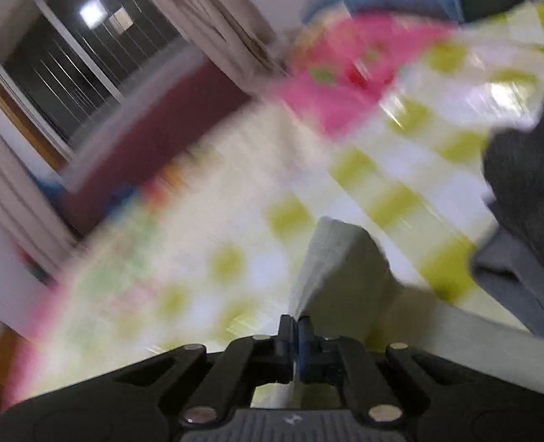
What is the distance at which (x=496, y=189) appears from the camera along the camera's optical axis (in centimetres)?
16.0

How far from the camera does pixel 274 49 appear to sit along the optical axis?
68.40 inches

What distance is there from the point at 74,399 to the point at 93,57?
253.1cm

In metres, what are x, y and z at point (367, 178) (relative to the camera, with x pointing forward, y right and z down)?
(0.380, 0.118, -0.055)

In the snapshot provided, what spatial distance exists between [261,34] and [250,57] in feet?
0.69

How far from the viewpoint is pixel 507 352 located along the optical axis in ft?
0.49

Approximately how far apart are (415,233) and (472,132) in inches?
5.80

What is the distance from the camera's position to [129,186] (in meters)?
1.97

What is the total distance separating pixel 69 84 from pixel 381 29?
7.659 ft

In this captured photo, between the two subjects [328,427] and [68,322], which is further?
[68,322]

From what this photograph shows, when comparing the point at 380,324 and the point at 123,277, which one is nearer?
the point at 380,324

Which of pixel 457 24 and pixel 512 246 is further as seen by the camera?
pixel 457 24

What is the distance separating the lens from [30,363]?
2.393ft

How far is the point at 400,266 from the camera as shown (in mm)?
267

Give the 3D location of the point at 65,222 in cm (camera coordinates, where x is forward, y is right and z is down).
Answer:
(202.0, -156.3, -2.3)

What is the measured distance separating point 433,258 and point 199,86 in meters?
1.87

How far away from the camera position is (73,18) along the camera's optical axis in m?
1.64

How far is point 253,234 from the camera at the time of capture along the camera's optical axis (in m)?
0.45

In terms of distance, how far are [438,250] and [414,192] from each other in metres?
0.09

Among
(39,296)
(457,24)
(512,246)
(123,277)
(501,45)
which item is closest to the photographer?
(512,246)

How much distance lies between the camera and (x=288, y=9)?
1734 millimetres

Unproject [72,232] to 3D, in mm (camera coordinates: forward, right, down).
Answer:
(2032, -1508, 57)

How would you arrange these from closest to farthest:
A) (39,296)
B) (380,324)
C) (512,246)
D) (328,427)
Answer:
1. (328,427)
2. (512,246)
3. (380,324)
4. (39,296)
